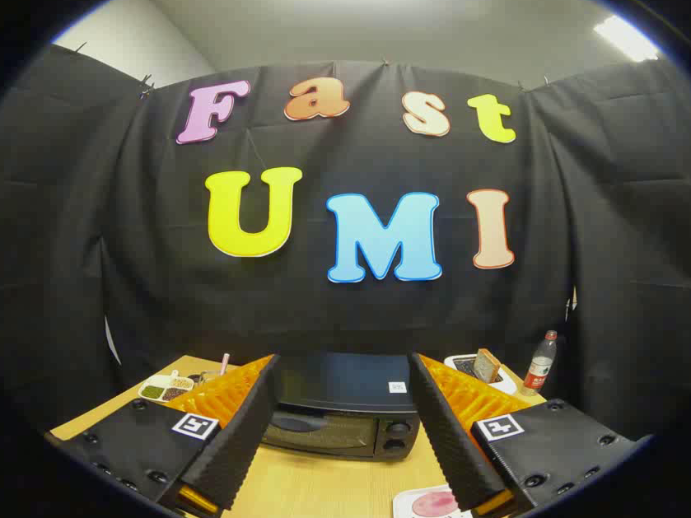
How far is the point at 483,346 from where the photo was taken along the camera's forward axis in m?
0.744

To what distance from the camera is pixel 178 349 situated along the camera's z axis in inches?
28.32

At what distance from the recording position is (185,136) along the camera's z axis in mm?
674

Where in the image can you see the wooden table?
(322, 496)

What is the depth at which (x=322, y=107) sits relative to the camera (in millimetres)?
677

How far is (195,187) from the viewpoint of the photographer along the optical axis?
2.272ft

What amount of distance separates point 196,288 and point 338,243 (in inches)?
18.22

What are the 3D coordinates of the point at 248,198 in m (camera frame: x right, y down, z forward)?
(-0.280, -0.195, 0.708)

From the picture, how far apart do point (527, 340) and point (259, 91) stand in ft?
4.377

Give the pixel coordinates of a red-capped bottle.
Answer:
[541, 362]

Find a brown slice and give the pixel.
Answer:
(483, 368)

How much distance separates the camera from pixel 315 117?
69.1 cm

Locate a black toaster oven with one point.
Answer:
(340, 409)

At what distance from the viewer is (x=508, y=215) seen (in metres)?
0.719

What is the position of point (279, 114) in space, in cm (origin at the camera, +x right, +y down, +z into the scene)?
(-20.9, -50.9, 68.4)

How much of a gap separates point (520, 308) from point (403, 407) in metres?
0.621

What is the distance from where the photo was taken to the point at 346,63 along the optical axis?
655 millimetres

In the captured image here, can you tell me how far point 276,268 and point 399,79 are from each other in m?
0.807
